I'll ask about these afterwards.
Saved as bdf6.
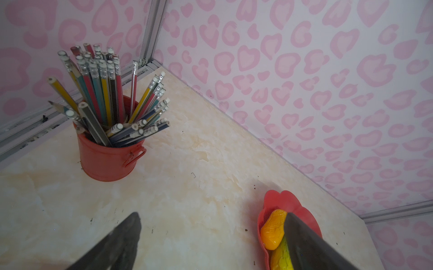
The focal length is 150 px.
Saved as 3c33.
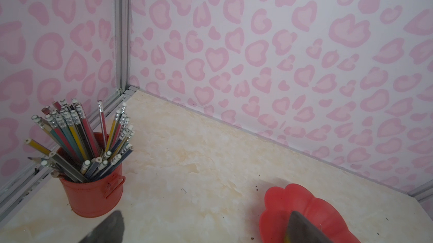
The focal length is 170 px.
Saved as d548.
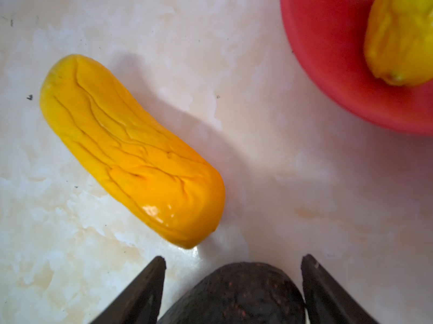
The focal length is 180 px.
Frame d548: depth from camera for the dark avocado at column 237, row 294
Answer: 8.5 centimeters
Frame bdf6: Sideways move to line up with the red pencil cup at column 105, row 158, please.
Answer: left 14.6 centimeters
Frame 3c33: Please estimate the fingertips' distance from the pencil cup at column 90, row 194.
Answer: 25.6 centimeters
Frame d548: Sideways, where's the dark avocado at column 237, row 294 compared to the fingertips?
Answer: right 0.4 centimeters
